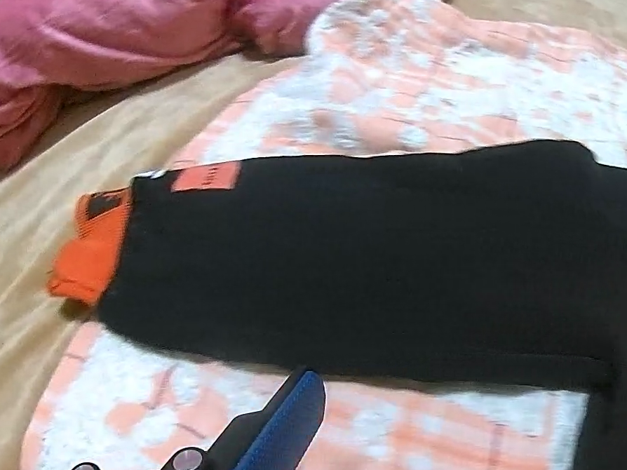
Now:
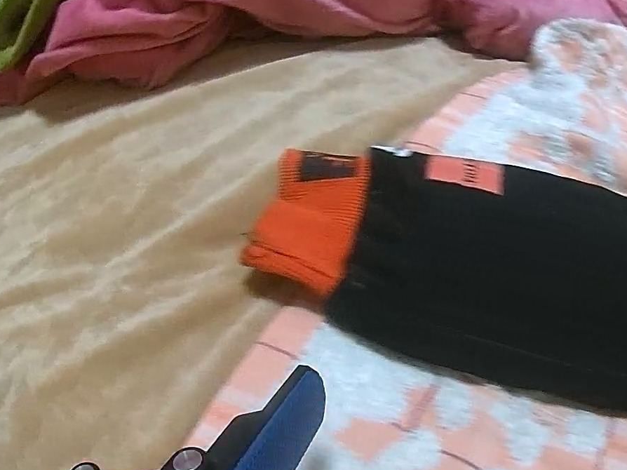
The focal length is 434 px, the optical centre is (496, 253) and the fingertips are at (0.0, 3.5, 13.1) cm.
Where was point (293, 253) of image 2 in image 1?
[74, 278]
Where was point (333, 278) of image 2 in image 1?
[98, 291]
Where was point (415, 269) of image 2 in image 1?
[156, 272]
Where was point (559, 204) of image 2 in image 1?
[288, 183]
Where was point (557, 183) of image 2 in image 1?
[293, 163]
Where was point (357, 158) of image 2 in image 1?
[124, 189]
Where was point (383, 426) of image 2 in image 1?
[136, 406]
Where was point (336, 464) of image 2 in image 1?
[105, 441]
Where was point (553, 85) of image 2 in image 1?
[313, 70]
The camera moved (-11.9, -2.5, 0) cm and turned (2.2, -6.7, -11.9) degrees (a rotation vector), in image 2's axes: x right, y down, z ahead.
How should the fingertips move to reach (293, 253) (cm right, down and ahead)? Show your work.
Match in image 1: (74, 278)
Lens distortion: too large to triangulate
Depth: about 17.6 cm
Right of the camera: about -8.9 cm
Down from the camera: about 0.0 cm
From the fingertips = (right, down, depth) - fingertips = (-8.9, 0.0, 17.6) - (0.0, 3.5, 13.1) = (-8.9, -3.5, 4.5) cm
Would closing now pinch that exact spot? no
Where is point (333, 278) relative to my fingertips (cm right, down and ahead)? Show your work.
Match in image 1: (98, 291)
Lens distortion: too large to triangulate
Depth: about 17.9 cm
Right of the camera: about -7.1 cm
Down from the camera: about 1.1 cm
From the fingertips = (right, down, depth) - fingertips = (-7.1, 1.1, 17.9) - (0.0, 3.5, 13.1) = (-7.1, -2.4, 4.8) cm
Would closing now pinch that exact spot? no
